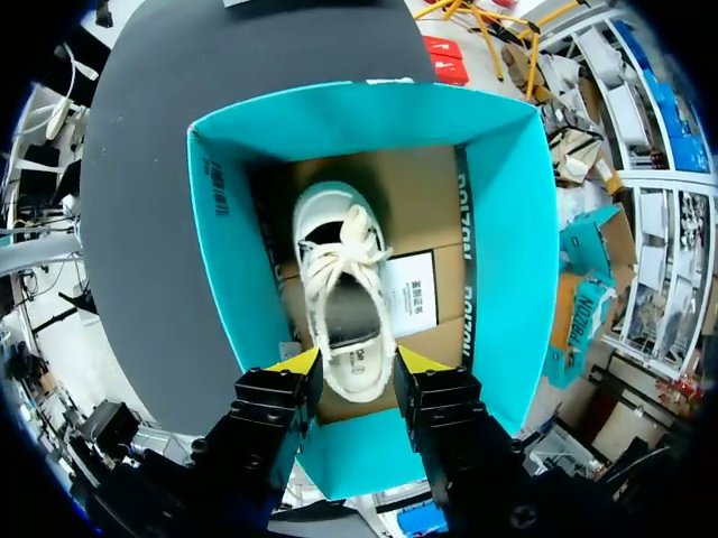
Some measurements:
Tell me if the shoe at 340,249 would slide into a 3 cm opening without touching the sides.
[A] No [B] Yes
A
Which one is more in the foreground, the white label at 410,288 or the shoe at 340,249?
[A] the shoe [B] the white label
A
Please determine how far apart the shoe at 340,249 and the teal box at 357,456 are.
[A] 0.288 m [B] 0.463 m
A
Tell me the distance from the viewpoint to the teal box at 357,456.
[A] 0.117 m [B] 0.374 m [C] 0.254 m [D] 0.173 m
C
